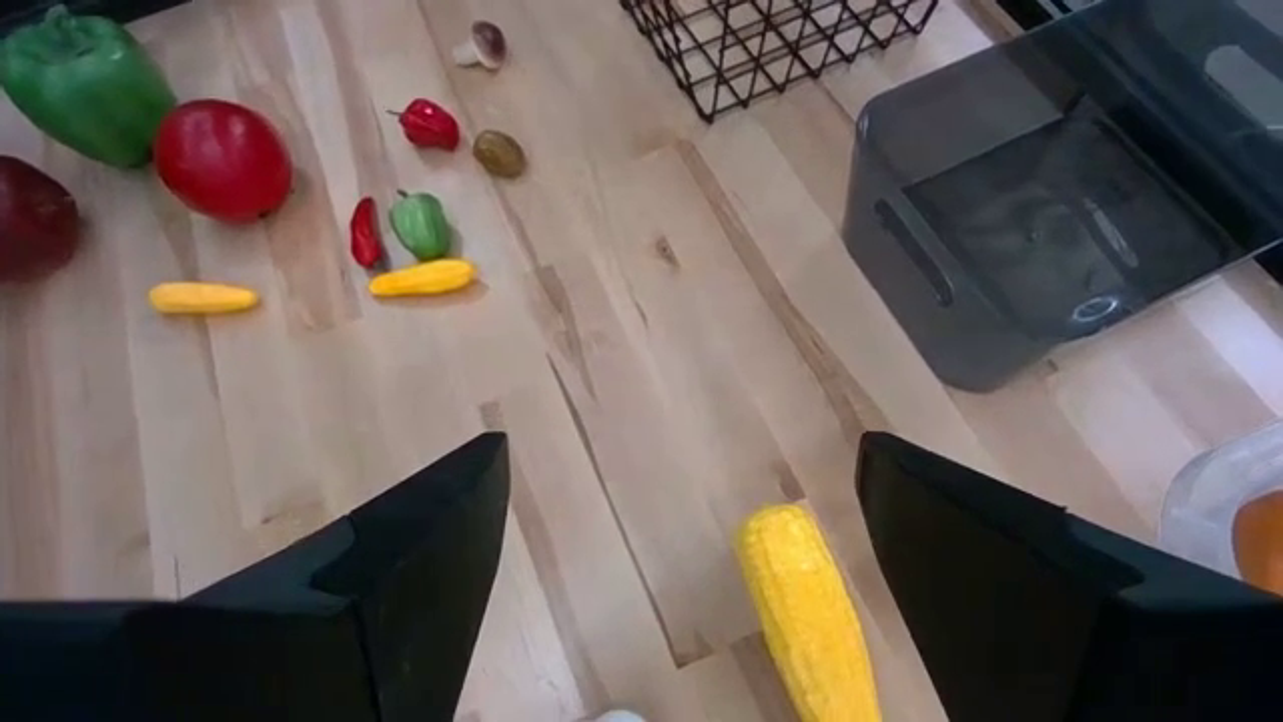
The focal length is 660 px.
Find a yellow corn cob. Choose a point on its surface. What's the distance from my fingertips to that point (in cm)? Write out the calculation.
Where the fingertips would meet: at (702, 468), depth ≈ 10.9 cm
Yellow corn cob: at (806, 614), depth ≈ 26.1 cm
Forward = object depth - fingertip depth = 26.1 - 10.9 = 15.2 cm
Right of the fingertips ≈ 5.7 cm
Down from the fingertips ≈ 8.5 cm
Distance = sqrt(forward^2 + right^2 + down^2) = sqrt(15.2^2 + 5.7^2 + 8.5^2) = 18.3 cm
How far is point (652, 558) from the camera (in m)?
0.305
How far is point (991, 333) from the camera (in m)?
0.267
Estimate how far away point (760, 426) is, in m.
0.327
